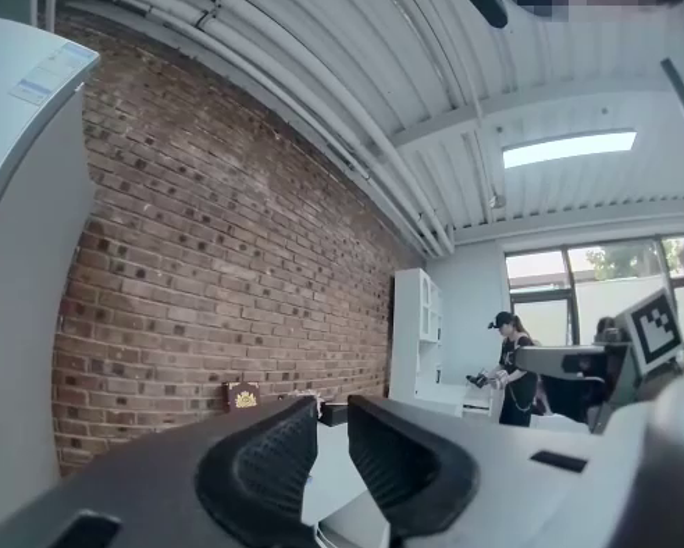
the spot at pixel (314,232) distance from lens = 1.33m
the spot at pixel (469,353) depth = 2.41m
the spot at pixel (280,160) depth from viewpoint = 1.18m
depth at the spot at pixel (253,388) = 0.79m
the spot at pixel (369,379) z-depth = 1.58m
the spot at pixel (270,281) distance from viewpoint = 1.02m
